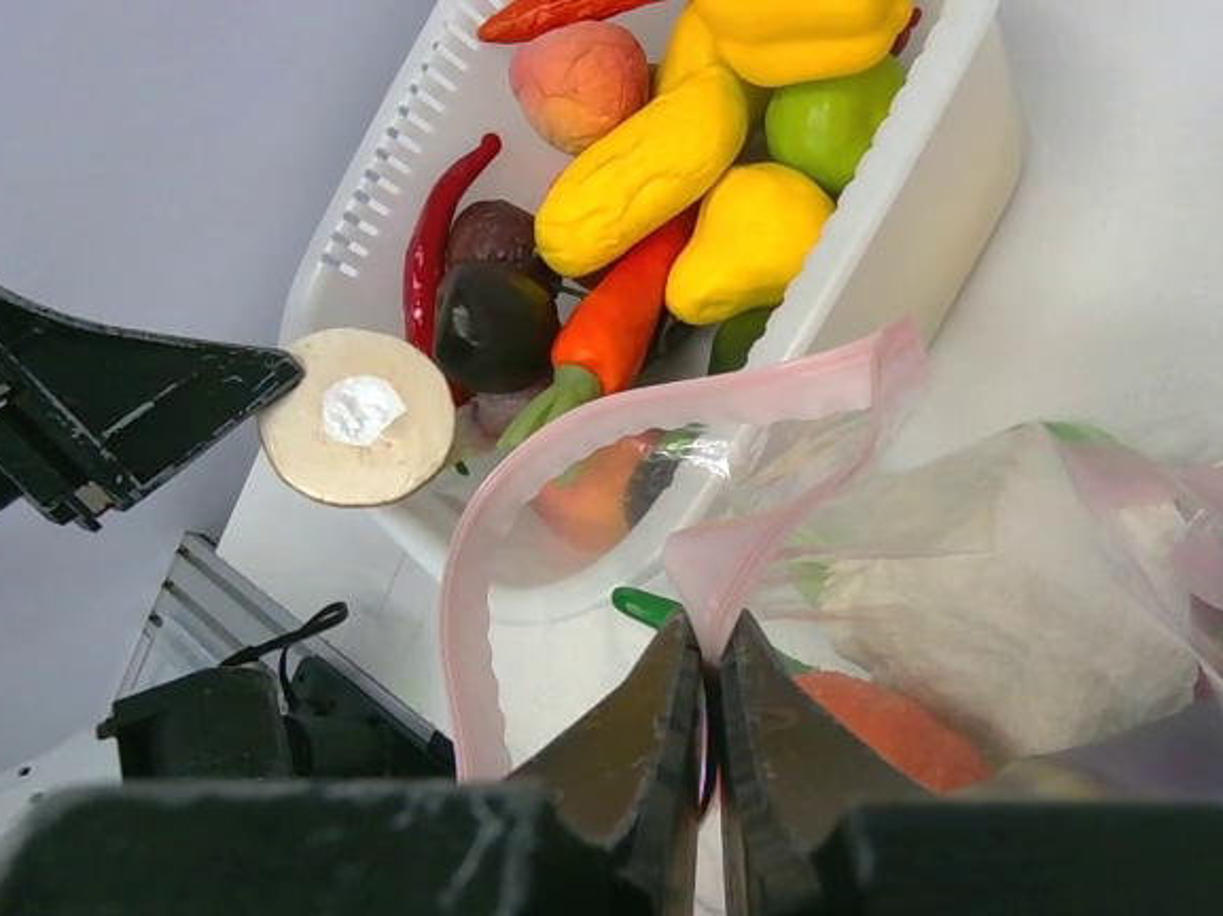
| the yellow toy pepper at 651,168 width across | 4.7 centimetres |
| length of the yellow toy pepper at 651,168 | 11.8 centimetres |
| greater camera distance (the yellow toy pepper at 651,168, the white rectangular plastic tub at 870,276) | the yellow toy pepper |
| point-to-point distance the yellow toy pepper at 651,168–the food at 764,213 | 5.5 centimetres |
